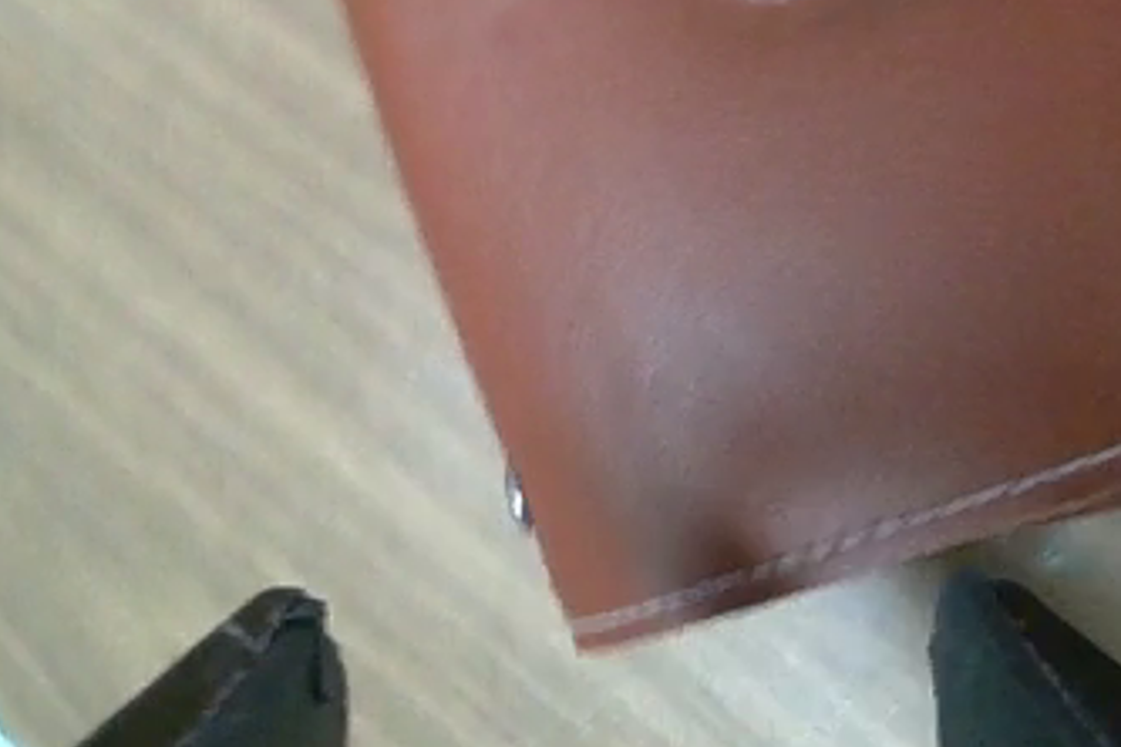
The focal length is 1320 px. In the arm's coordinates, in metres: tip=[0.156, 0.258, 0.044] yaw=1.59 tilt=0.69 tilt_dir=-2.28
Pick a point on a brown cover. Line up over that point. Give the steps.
Brown cover: at (917, 233)
Spot straight below the gripper: (743, 598)
Gap right in the picture: about 0.016 m
Gap up in the picture: about 0.031 m
Picture right, in the arm's axes = (cos(yaw), sin(yaw)) = (cos(1.59), sin(1.59)) = (-0.019, 1.000)
Picture up, in the arm's axes = (-sin(yaw), cos(yaw)) = (-1.000, -0.019)
Move = gap right * picture right + gap up * picture up = 0.016 * (-0.019, 1.000) + 0.031 * (-1.000, -0.019) = (-0.031, 0.015) m
New position = tip + move = (0.156, 0.258) + (-0.031, 0.015) = (0.125, 0.273) m
Distance to move = sqrt((-0.031)^2 + 0.015^2) = 0.034 m
Lined up to begin with (within 0.02 m)? 0.034 >= 0.02, so no
